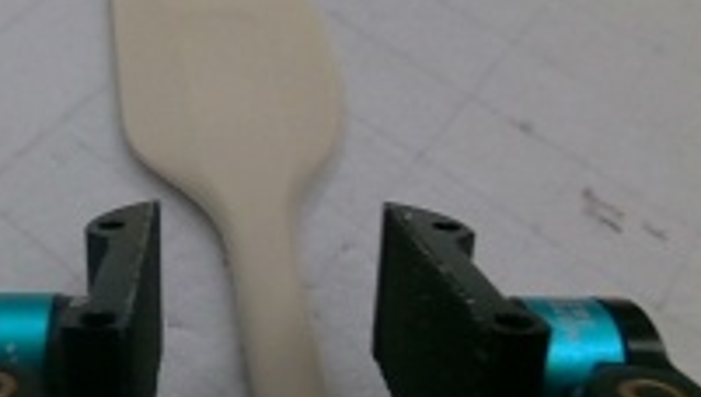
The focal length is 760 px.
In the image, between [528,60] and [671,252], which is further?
[528,60]

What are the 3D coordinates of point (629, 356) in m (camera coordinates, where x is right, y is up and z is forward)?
(0.027, -0.016, 0.081)

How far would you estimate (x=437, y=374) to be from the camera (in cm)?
8.3

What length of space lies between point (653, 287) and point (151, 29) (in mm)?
106

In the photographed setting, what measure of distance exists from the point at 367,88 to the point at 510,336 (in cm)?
9.2

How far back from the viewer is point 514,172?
15.2cm

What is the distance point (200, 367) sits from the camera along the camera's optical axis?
0.115m

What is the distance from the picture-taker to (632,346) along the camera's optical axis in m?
0.081

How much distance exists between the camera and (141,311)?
7.9 centimetres

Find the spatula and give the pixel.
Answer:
[252, 231]

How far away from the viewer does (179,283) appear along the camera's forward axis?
0.399 feet

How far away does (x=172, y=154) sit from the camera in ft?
0.444

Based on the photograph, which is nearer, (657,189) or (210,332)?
(210,332)

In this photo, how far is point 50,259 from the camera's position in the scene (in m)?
0.119

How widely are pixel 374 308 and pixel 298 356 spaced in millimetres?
14

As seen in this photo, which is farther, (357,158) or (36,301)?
(357,158)

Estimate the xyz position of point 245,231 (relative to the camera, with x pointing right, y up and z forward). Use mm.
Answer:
(-18, -6, 130)

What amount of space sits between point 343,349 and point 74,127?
0.208ft
